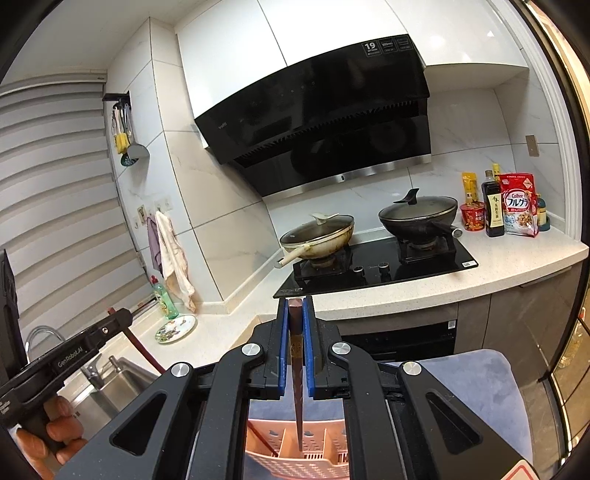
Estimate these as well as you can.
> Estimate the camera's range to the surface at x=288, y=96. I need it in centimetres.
Around 67.8 cm.
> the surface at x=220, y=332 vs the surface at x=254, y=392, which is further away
The surface at x=220, y=332.
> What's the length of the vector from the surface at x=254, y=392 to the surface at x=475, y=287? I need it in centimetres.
Around 67.9 cm.
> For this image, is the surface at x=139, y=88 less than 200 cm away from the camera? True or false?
True.
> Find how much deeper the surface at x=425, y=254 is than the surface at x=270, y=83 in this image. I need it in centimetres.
Around 10.7 cm.
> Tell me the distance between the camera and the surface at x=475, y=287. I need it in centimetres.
Around 49.4 cm.
